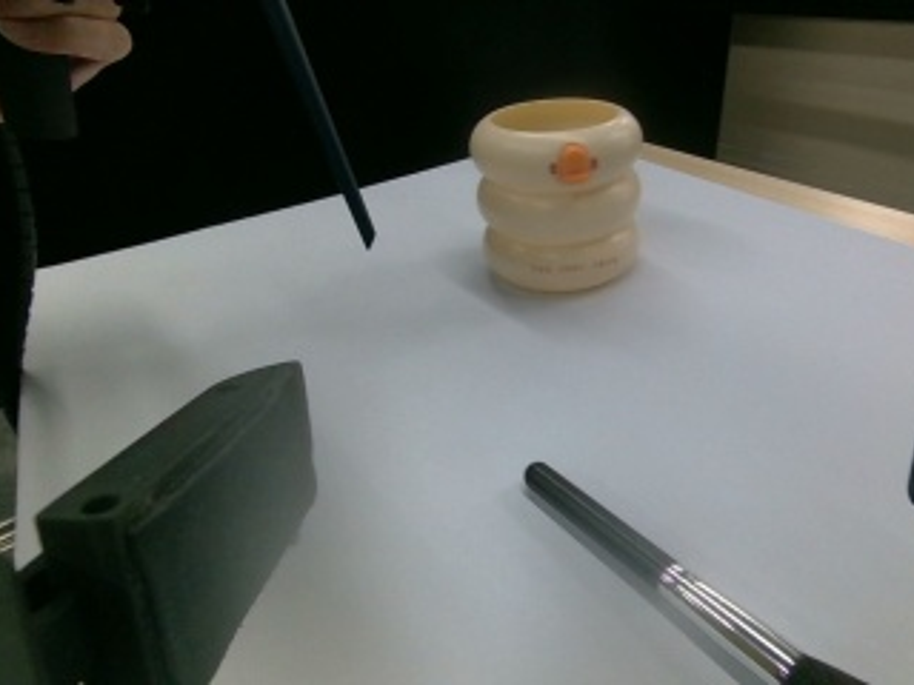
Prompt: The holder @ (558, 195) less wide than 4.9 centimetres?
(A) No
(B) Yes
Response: (A) No

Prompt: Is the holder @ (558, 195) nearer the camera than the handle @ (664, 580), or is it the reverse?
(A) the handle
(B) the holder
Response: (A) the handle

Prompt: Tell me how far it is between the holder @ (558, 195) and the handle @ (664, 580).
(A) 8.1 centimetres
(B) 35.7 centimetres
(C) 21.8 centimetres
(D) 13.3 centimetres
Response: (C) 21.8 centimetres

